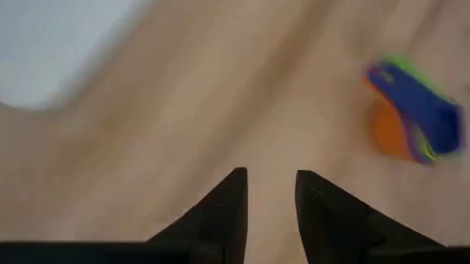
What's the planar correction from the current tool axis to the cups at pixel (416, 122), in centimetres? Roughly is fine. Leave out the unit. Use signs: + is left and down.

(-16, 4)

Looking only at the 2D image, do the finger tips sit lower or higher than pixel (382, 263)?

higher

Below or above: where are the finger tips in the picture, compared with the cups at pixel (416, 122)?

below

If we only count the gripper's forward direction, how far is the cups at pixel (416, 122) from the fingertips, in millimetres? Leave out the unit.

195

